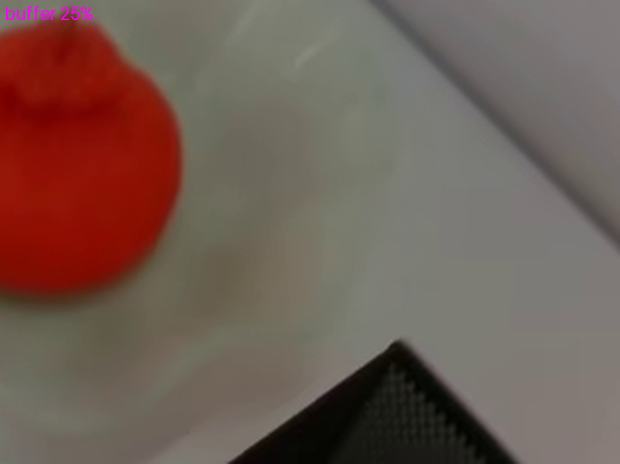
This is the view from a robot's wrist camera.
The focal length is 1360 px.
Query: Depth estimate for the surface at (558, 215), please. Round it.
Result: Estimated at 49 centimetres.
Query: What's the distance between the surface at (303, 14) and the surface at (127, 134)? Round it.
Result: About 9 centimetres apart.
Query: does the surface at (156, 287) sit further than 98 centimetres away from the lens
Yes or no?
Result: No
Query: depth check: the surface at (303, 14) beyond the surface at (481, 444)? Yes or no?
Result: Yes
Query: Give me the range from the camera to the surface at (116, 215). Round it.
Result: Its depth is about 39 centimetres.
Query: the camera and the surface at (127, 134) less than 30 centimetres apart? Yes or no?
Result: No
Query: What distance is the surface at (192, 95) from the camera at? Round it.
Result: 46 centimetres from the camera.
